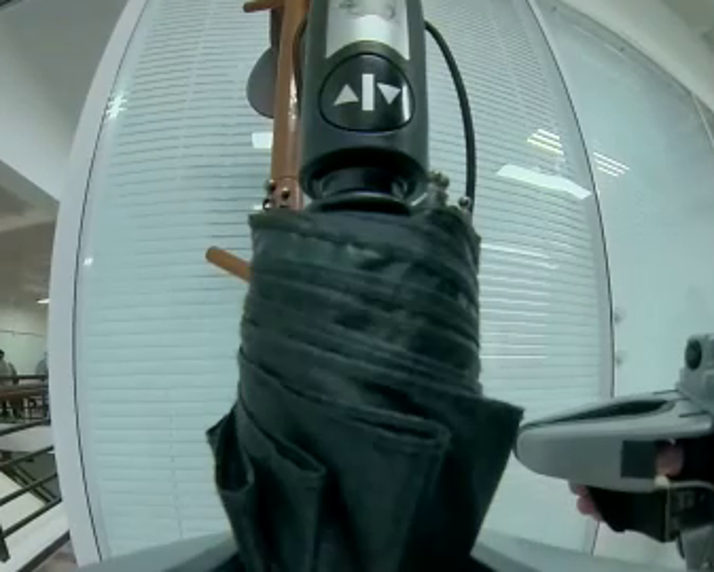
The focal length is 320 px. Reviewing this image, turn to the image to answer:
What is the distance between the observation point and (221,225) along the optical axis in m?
0.549

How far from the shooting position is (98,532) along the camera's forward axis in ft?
1.146

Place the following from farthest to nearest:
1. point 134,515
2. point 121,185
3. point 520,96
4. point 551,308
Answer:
point 520,96
point 551,308
point 121,185
point 134,515

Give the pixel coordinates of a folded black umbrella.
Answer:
(361, 439)

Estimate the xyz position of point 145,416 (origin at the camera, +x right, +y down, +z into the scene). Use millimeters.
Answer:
(-355, 201, 437)

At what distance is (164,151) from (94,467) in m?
0.590

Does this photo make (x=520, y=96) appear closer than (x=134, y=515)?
No

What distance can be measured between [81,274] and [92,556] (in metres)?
0.508

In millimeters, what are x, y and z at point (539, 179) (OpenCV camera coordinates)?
(427, -269, 723)

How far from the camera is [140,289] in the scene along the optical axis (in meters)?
0.488

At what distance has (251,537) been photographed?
0.059 meters

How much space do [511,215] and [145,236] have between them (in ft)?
2.361

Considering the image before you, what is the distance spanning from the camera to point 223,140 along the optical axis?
59.0 cm

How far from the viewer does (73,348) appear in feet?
1.383

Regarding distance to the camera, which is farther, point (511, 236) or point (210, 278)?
point (511, 236)

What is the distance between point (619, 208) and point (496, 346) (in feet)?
1.912

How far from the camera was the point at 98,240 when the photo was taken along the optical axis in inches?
19.25

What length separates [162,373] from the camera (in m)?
0.463
